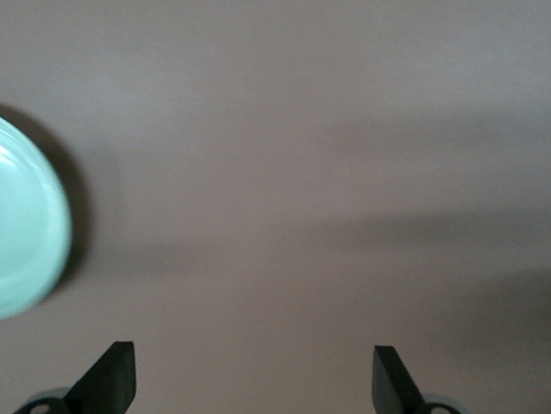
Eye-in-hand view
[INFO] the spot at pixel (x=373, y=413) camera range: 0.416 meters
[INFO] distance the spot at pixel (x=515, y=369) to the spot at pixel (x=484, y=352): 0.038 meters
[INFO] depth reading for the spot at pixel (x=515, y=369): 0.401 meters
[INFO] depth to the spot at pixel (x=484, y=352): 0.397 meters
